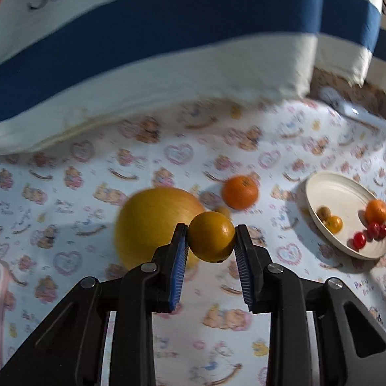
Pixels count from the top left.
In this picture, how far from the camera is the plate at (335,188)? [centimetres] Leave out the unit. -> 33.2
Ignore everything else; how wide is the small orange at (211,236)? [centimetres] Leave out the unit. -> 2.6
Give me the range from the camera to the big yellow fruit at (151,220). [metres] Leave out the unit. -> 0.143
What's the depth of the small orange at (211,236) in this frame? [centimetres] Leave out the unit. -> 10.5
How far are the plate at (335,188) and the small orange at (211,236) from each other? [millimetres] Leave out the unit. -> 330
